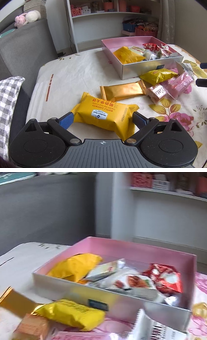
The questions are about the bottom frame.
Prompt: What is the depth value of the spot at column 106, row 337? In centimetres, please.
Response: roughly 17.3 cm

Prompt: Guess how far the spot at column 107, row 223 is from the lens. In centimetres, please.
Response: roughly 126.5 cm

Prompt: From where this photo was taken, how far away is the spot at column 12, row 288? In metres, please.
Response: roughly 0.330 m

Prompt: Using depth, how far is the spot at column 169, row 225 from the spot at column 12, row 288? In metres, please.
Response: roughly 1.059 m

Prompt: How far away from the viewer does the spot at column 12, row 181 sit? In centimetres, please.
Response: roughly 76.1 cm

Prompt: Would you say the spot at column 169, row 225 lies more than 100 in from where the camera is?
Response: no

